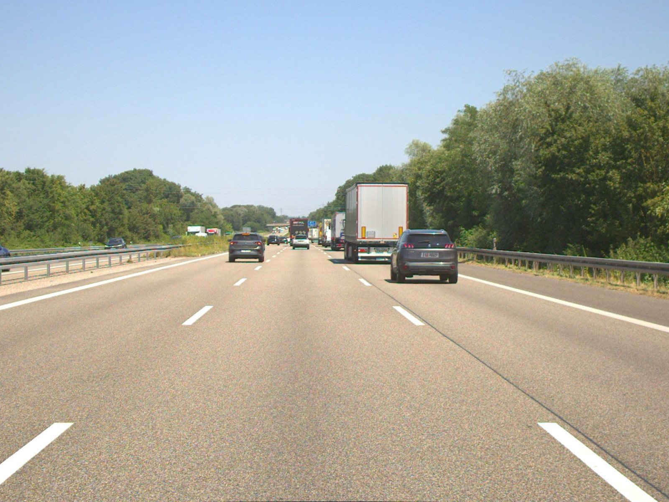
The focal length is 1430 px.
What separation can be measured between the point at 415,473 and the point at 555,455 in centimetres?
131

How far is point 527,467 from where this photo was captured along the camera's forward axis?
9359 mm

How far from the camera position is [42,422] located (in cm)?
1121

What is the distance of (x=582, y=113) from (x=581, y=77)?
6.95 meters

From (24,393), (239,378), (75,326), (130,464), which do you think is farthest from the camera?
(75,326)

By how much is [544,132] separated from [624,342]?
5125 centimetres

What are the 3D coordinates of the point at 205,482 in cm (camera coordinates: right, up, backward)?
(-79, -140, -870)

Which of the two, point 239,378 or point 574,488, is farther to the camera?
point 239,378

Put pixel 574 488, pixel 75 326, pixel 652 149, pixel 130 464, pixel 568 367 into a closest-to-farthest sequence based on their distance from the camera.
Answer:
pixel 574 488
pixel 130 464
pixel 568 367
pixel 75 326
pixel 652 149

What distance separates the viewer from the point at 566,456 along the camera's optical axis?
9.75 meters

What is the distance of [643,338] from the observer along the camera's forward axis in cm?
2102

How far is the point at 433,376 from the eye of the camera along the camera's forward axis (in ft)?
49.5

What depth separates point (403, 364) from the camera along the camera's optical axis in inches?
645

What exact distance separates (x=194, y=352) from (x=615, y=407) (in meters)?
6.61

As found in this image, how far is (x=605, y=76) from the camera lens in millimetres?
71171

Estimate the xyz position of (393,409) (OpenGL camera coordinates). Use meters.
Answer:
(0.51, -1.35, -12.28)

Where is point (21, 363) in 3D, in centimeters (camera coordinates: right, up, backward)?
(-354, -126, -1619)

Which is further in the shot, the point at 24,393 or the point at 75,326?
the point at 75,326

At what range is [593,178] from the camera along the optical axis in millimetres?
63292

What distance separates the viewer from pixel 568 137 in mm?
66456

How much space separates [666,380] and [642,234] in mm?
42464

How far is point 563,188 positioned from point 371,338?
156ft

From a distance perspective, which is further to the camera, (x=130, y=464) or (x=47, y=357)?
(x=47, y=357)
